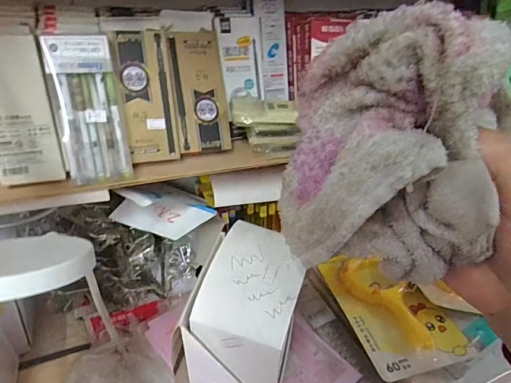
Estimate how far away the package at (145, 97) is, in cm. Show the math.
Endpoints: (134, 31), (156, 163)
True size ≈ 16.0 cm
Apparent size = √((156 − 134)² + (163 − 31)²) = 134 px
Focal length ≈ 390 px
Distance from the camera = focal length × true size ÷ apparent size = 390 × 16.0 ÷ 134 = 46.6 cm
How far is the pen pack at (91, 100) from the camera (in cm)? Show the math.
Endpoints: (69, 34), (102, 182)
True size ≈ 17.0 cm
Apparent size = √((102 − 69)² + (182 − 34)²) = 152 px
Distance from the camera = focal length × true size ÷ apparent size = 390 × 17.0 ÷ 152 = 43.6 cm
